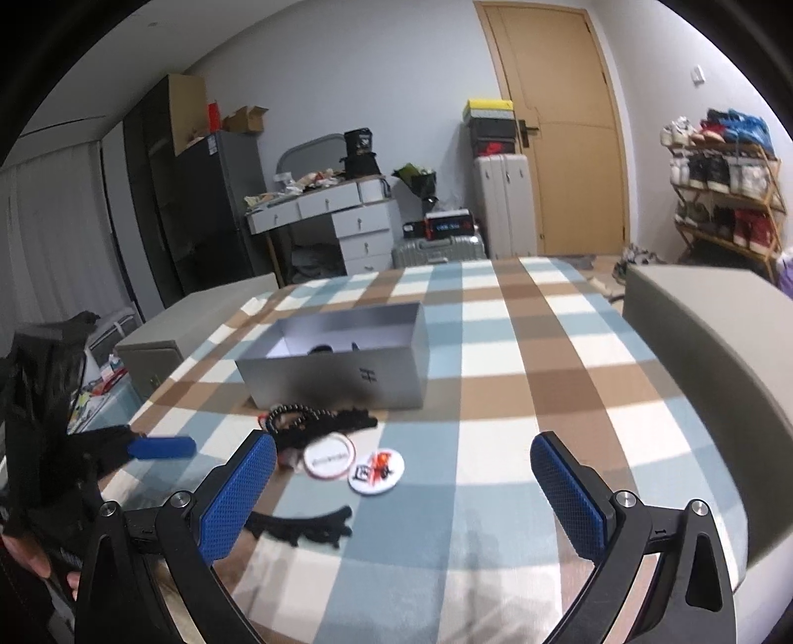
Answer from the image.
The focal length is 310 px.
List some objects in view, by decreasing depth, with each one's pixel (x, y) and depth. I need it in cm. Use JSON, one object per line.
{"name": "cardboard box", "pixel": [247, 119], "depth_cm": 159.1}
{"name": "silver suitcase", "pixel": [411, 252], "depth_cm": 147.6}
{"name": "gray box", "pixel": [377, 357], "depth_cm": 25.0}
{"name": "round white badge", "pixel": [330, 456], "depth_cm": 22.1}
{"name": "round white badge", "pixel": [378, 472], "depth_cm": 20.1}

